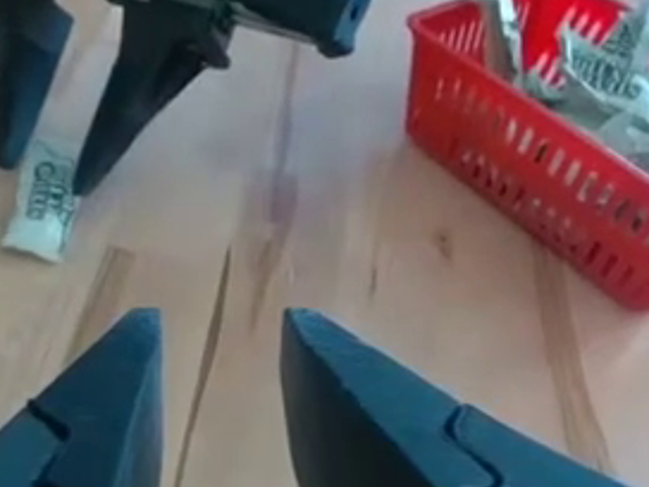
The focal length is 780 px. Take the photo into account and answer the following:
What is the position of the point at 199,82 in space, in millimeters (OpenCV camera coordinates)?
(-60, -77, 365)

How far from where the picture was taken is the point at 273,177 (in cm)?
32.9

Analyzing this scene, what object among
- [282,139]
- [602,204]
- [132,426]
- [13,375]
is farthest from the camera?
[282,139]

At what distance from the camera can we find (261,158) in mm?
335

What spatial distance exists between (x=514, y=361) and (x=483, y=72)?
4.29 inches

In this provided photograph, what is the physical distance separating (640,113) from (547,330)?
3.86 inches

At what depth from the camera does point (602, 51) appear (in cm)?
35.5

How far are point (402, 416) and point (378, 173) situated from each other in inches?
10.90

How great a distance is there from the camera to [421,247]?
0.32 metres

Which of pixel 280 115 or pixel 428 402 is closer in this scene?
pixel 428 402

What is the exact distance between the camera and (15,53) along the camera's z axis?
0.904 feet

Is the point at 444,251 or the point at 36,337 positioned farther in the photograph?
the point at 444,251

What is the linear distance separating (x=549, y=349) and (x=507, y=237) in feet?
0.18

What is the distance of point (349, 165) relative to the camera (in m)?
0.35

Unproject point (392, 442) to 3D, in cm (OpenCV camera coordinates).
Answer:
(0.5, 1.7, 7.0)

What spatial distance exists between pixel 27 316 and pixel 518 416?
16.6 centimetres

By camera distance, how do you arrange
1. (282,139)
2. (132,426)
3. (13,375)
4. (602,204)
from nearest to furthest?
(132,426) → (13,375) → (602,204) → (282,139)

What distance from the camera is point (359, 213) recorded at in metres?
0.33

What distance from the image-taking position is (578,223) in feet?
1.04

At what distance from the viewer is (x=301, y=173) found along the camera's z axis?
0.34 meters

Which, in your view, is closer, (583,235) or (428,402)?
(428,402)

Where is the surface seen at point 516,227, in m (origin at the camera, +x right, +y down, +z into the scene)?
(0.077, -0.007, 0.344)

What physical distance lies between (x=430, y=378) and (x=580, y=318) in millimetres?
72
